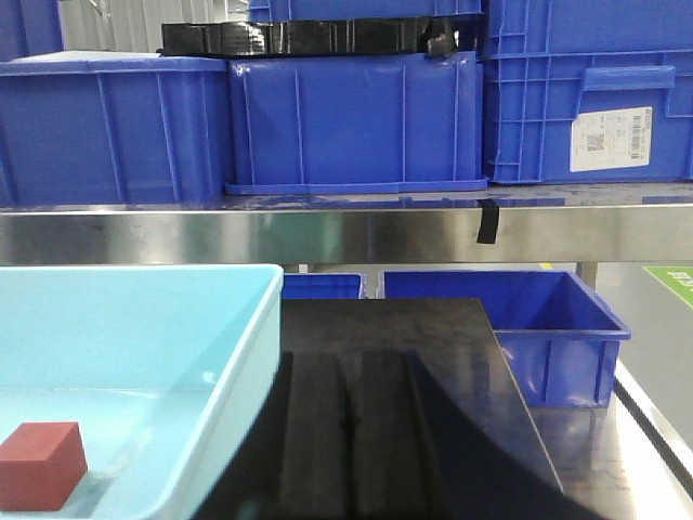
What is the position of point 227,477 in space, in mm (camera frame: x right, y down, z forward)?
(-18, 35, 79)

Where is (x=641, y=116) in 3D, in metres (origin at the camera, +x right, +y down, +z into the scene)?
(0.374, -0.160, 0.684)

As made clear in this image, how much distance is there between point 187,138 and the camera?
2.023 ft

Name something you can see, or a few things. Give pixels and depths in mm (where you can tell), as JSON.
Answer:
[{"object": "red cube", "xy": [40, 466], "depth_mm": 280}, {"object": "blue crate", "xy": [520, 326]}, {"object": "light blue bin", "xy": [233, 380], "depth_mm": 260}]

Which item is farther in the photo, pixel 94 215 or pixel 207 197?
pixel 207 197

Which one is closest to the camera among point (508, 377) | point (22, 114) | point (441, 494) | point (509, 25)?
point (441, 494)

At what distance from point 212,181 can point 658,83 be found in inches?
22.24

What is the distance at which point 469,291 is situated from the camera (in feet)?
3.86

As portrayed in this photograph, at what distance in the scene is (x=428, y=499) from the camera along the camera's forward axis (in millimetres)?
71

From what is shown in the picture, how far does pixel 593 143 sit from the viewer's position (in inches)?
27.53

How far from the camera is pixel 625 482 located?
2.919 feet

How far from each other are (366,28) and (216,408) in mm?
576

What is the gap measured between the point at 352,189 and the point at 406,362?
616 millimetres

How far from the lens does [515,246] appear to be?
55.5 cm

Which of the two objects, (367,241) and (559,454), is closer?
(367,241)

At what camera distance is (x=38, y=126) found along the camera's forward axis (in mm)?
612

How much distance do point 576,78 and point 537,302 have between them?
24.72 inches

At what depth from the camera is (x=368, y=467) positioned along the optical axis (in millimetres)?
78
